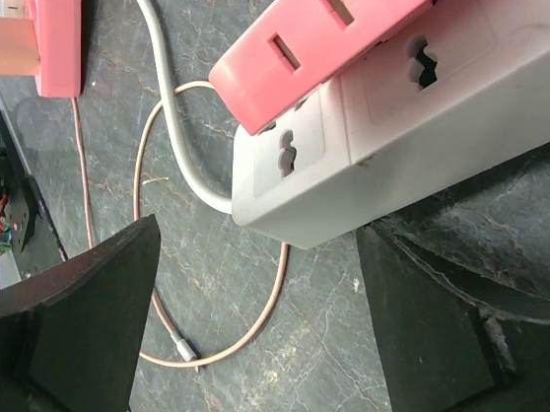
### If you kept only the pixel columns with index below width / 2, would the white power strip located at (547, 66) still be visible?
no

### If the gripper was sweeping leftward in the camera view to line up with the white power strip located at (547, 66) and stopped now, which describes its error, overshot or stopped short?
overshot

